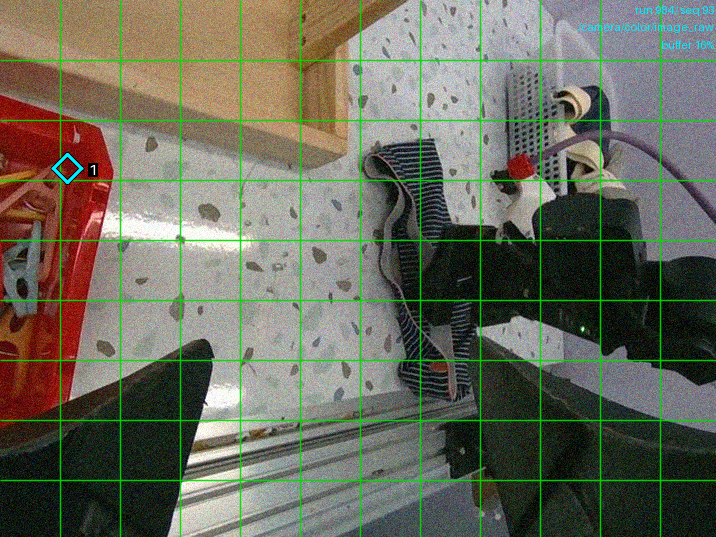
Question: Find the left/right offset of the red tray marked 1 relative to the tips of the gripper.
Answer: left by 18 centimeters

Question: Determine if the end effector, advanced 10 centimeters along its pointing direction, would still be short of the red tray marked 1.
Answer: yep

